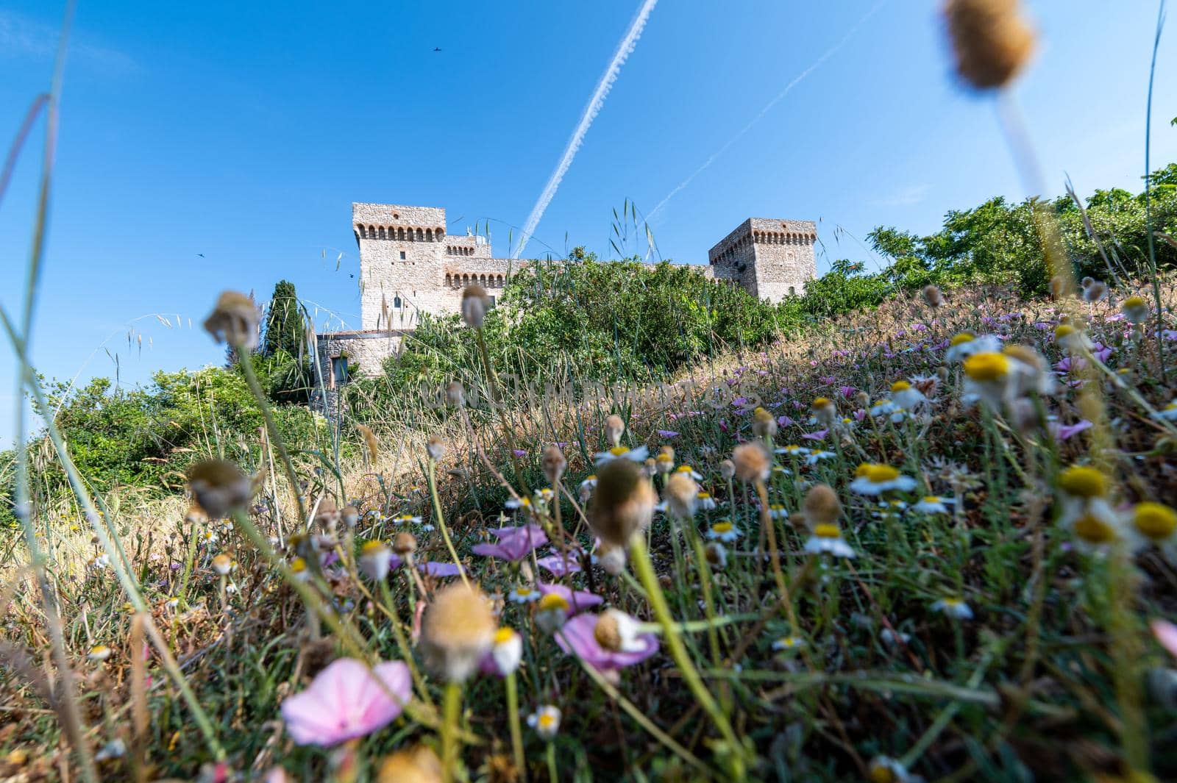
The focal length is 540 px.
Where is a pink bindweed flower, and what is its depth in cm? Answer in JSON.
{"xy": [347, 702], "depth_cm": 12.5}
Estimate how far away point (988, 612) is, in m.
0.155
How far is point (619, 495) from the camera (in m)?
0.122
